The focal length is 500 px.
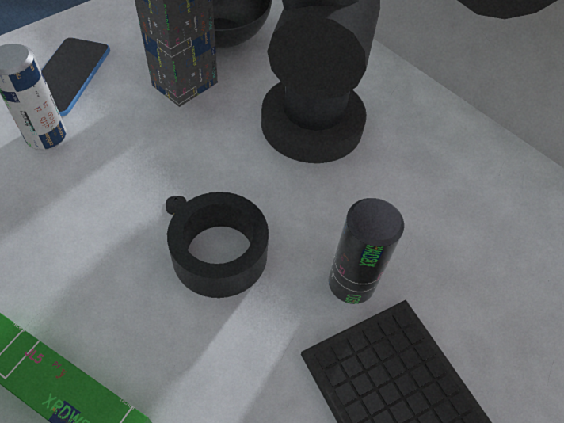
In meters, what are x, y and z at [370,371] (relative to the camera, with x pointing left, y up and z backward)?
(-0.087, -0.157, -0.496)

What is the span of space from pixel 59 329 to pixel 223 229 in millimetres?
208

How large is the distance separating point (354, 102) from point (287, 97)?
10.3cm

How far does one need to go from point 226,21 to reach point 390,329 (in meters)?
0.566

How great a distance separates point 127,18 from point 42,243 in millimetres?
433

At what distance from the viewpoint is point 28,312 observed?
20.68 inches

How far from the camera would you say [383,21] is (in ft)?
2.573

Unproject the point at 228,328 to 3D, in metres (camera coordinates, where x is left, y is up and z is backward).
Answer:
(0.057, -0.124, -0.529)

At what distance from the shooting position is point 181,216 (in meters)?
0.547

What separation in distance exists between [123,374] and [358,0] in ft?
1.492

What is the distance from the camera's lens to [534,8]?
1.422ft

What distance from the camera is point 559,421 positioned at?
49.7cm

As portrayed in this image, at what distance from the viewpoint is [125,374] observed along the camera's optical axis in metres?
0.496

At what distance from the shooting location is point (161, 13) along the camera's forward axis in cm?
58.6

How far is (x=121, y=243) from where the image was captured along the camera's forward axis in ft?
1.897

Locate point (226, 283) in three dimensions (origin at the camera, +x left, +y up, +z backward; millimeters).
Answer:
(58, -75, -519)

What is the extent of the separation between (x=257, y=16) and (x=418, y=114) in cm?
30.7

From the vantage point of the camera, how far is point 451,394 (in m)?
0.491
